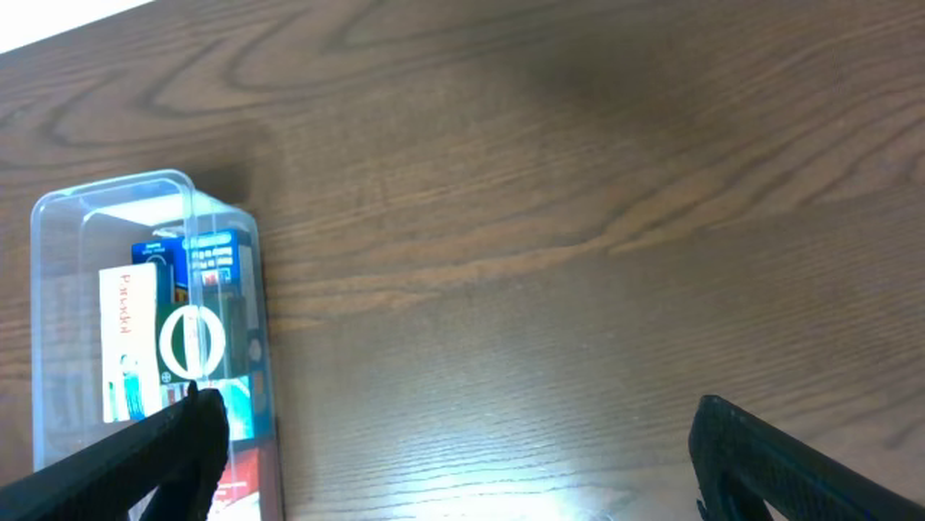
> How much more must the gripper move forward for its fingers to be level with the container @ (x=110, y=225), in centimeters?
Looks like 29 centimeters.
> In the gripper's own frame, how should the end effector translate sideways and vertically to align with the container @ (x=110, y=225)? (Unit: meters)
The gripper should go 0.29 meters left and 0.06 meters down.
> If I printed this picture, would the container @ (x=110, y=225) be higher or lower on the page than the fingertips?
In the picture, the container @ (x=110, y=225) appears higher than the fingertips.
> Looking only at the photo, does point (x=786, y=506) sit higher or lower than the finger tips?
In the photo, point (x=786, y=506) appears lower than the finger tips.
